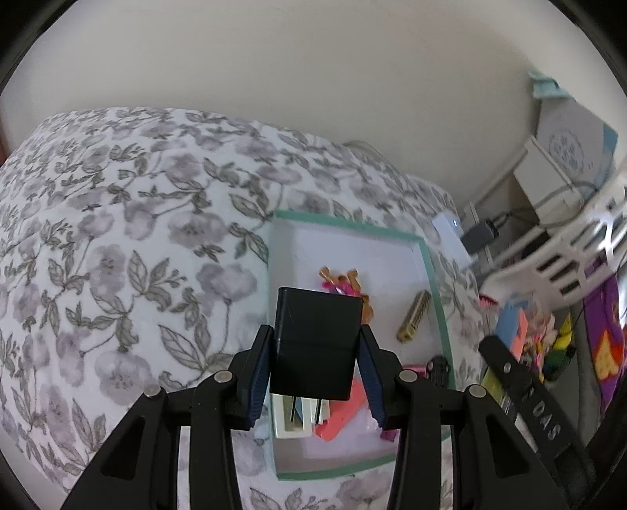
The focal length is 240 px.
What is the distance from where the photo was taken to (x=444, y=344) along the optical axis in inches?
10.86

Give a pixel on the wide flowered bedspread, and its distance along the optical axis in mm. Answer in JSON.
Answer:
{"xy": [118, 243], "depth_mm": 226}

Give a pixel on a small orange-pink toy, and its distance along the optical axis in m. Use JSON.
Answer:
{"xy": [341, 281], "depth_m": 0.269}

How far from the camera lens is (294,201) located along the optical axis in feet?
1.085

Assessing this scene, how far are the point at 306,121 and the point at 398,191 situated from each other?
0.789 feet

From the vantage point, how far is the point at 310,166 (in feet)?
1.265

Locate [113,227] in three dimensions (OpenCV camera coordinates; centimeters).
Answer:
(-26.0, -5.5, 23.1)

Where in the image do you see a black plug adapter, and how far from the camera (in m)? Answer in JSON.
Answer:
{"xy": [316, 345], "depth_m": 0.101}

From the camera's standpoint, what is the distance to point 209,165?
320 millimetres

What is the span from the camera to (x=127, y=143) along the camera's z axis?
11.73 inches

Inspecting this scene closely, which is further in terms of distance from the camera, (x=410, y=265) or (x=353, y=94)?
(x=353, y=94)

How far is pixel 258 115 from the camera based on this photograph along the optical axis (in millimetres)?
426

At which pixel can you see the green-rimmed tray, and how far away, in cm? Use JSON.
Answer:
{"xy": [423, 251], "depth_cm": 34.1}

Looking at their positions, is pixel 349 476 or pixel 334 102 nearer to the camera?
pixel 349 476

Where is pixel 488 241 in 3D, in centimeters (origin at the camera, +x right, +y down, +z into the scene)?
(30.5, -5.0, 33.5)

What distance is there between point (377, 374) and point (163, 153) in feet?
1.379

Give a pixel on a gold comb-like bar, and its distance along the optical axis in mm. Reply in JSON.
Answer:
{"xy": [414, 321], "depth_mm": 277}

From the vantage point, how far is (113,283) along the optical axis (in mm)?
205

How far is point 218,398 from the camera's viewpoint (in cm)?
6.2

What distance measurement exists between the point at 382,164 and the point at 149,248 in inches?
17.92

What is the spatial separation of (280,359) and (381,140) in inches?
20.08

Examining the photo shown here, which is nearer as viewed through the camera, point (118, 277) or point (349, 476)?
point (349, 476)
